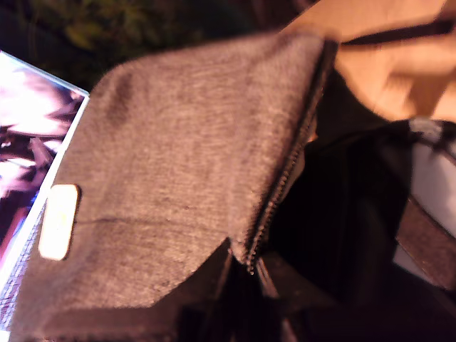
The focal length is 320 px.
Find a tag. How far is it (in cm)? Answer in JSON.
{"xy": [62, 199], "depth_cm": 22.5}
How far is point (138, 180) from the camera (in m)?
0.19
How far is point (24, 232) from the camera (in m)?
0.47
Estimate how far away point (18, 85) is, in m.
0.50
